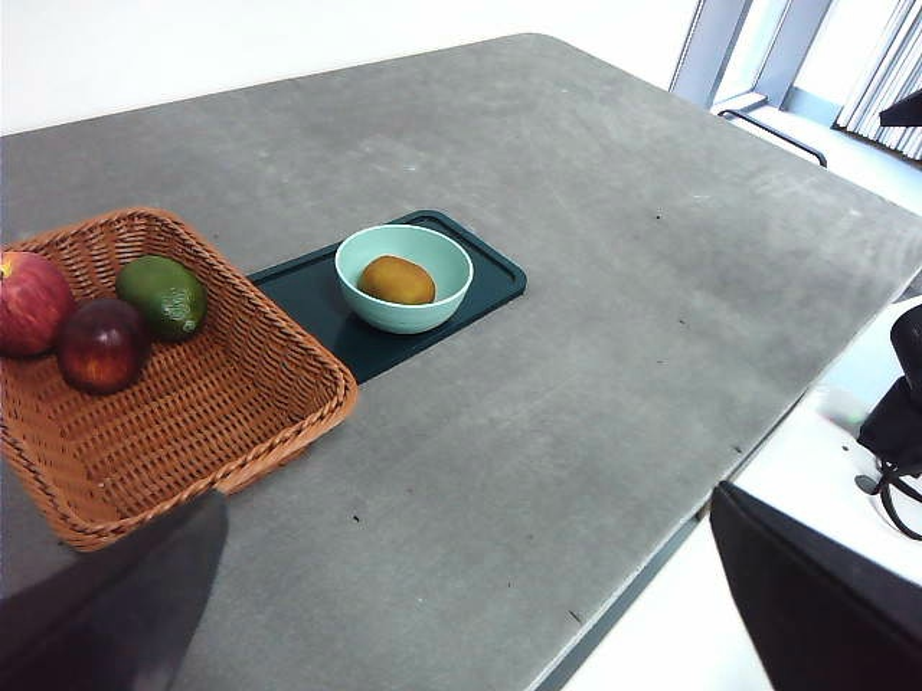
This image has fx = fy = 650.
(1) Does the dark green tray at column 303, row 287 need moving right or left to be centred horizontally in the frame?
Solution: right
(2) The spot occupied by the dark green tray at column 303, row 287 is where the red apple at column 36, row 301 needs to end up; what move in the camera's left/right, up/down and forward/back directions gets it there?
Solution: right by 14.5 cm, then up by 2.4 cm, then forward by 15.7 cm
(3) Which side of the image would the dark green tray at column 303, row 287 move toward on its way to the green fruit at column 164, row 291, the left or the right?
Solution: left
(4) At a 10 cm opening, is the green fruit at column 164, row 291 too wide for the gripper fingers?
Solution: nope
